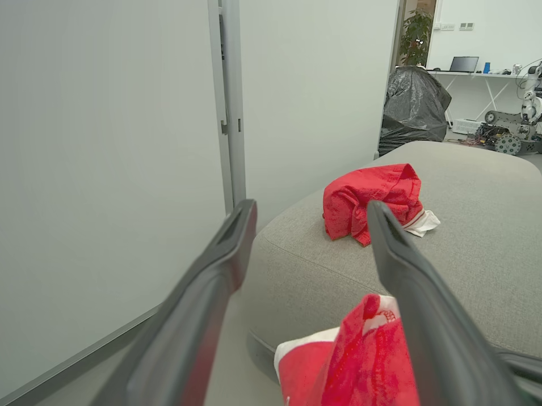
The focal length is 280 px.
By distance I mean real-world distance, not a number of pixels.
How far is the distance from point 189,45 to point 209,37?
0.06 metres

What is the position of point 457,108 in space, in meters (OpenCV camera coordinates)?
(2.347, -1.194, 3.177)

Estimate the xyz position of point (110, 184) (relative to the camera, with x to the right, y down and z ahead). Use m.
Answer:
(-0.308, -0.038, 0.567)

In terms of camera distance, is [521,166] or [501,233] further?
[521,166]

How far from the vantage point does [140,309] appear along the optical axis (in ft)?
2.29

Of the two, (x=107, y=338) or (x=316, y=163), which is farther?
(x=316, y=163)

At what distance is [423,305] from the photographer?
0.06 meters

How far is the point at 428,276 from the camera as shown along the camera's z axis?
0.07 metres

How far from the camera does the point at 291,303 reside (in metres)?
0.48

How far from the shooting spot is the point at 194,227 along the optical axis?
29.48 inches

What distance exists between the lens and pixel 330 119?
1.06 m

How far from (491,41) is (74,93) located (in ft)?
13.09

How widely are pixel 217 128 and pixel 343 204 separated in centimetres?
41.4

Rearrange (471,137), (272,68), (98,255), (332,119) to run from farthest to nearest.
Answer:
(471,137) > (332,119) > (272,68) > (98,255)

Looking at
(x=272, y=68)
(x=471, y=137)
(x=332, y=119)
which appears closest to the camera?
(x=272, y=68)

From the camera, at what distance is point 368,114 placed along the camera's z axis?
1275 millimetres

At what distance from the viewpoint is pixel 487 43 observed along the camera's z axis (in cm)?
279.7

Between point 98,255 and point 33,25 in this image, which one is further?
point 98,255

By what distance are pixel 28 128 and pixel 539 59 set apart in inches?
155.96

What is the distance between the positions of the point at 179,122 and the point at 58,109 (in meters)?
0.22

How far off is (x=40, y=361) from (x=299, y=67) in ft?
3.11

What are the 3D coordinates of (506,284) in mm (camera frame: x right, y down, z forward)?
(332, 116, 352)

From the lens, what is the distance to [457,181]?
2.181 ft
